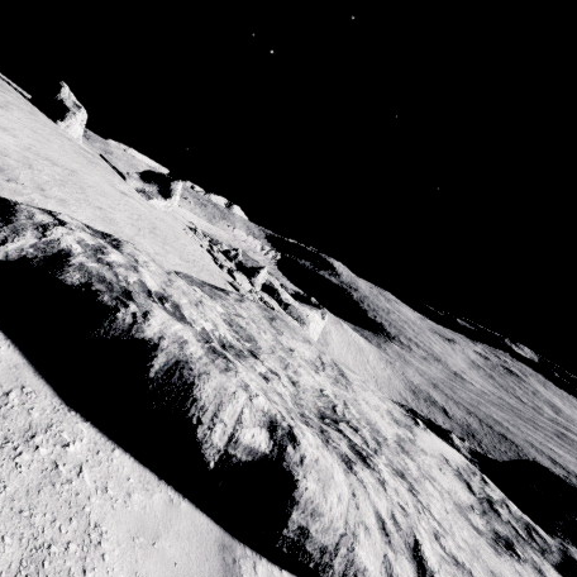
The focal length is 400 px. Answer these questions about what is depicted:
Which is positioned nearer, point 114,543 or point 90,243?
point 114,543

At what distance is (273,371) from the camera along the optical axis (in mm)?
9042

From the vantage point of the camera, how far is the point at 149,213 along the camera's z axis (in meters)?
19.3

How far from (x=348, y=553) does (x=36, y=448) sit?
386cm

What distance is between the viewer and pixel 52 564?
9.51 ft

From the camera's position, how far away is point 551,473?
16111 mm

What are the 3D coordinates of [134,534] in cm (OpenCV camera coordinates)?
(-139, 219, 363)

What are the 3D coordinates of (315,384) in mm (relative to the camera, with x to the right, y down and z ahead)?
(647, 2449, 10702)

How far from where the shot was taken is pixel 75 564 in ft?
9.92

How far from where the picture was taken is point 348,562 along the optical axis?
5.19m

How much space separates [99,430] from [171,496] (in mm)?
1046

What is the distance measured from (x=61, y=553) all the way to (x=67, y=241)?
4.08 metres

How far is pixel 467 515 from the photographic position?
400 inches

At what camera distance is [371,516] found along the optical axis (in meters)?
5.91

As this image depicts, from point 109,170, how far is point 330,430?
19418 mm

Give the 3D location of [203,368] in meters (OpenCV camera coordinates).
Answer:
(-1.13, 1.03, 5.21)

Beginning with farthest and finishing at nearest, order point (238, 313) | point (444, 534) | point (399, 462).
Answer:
point (238, 313)
point (399, 462)
point (444, 534)

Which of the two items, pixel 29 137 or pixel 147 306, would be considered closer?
pixel 147 306

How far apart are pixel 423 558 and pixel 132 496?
4.59 m

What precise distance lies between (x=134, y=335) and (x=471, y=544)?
26.2 ft

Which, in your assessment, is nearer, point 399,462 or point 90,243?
point 90,243

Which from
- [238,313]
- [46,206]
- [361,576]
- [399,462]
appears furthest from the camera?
[238,313]

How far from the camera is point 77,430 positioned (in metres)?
4.06
